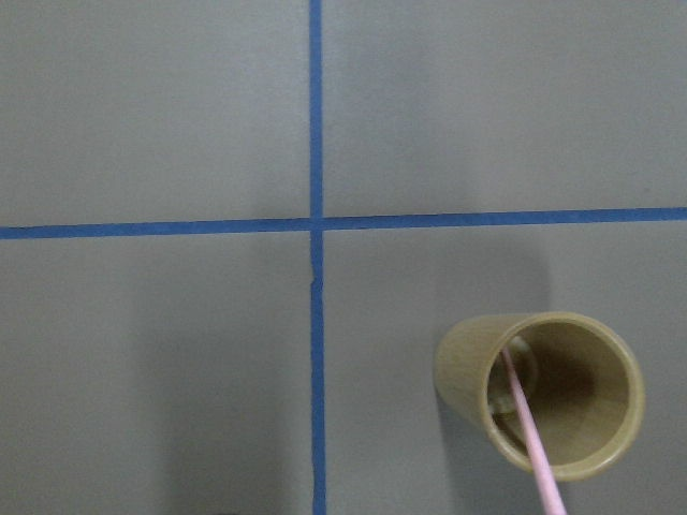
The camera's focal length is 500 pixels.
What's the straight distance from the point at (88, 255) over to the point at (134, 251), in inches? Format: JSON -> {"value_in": 1.4}
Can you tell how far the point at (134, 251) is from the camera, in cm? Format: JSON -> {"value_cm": 37.9}
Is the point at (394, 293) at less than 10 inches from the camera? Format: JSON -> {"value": false}
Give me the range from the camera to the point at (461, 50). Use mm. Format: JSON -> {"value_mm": 400}
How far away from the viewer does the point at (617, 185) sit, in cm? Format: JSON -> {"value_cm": 38.9}
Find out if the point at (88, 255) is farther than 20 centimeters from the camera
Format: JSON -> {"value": true}
